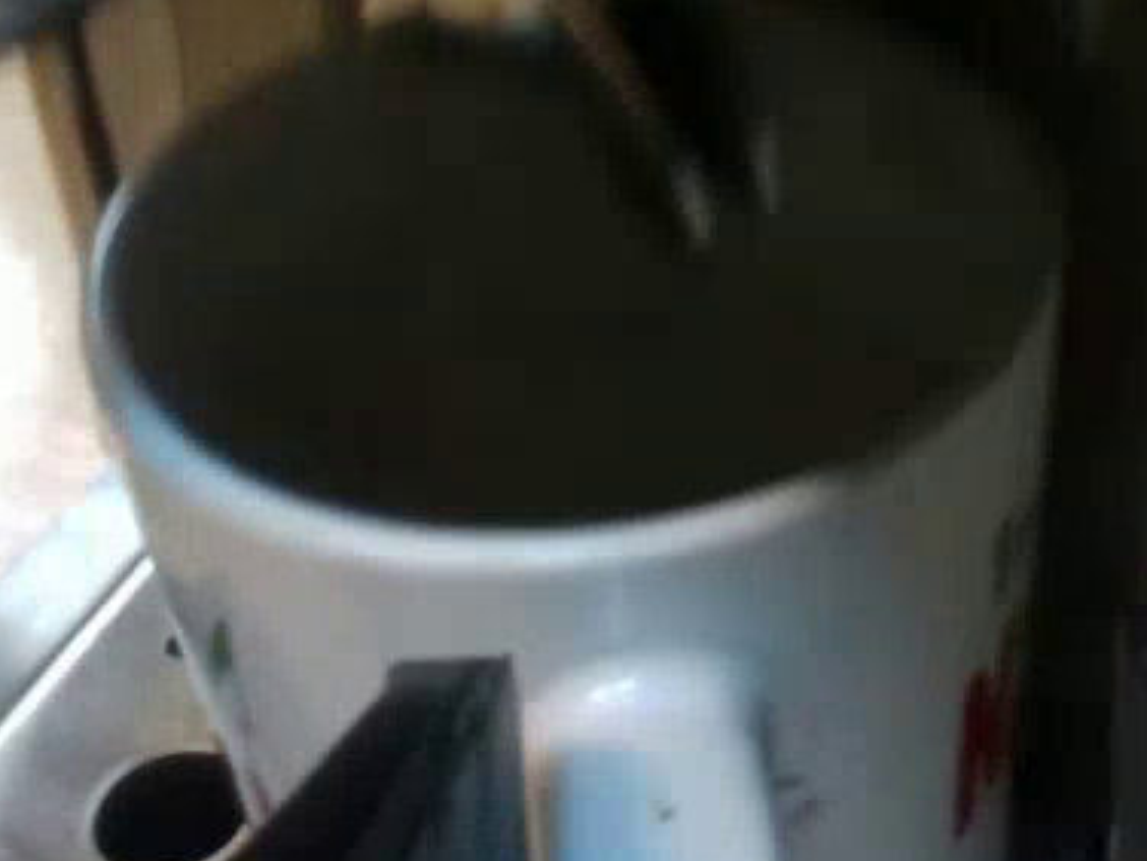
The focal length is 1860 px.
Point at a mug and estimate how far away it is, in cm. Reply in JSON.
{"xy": [434, 401], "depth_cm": 14.5}
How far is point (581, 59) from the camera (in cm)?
15.0
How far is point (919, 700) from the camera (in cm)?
15.7
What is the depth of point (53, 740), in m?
0.239
